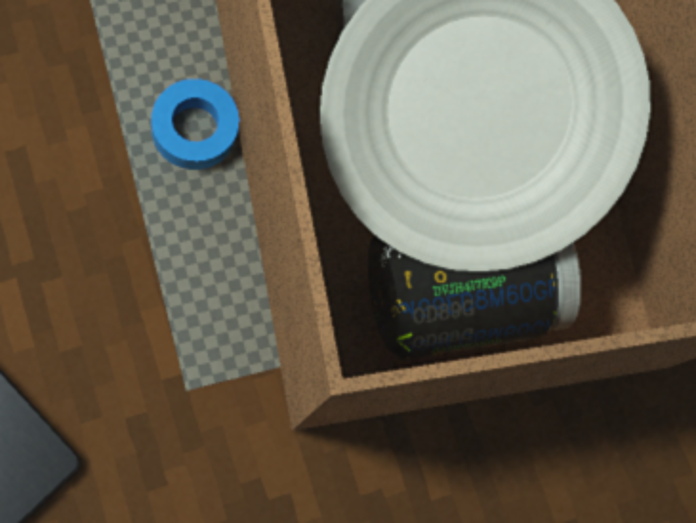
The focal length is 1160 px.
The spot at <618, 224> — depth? 823 mm
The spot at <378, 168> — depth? 696 mm
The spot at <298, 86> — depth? 810 mm
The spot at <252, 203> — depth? 781 mm
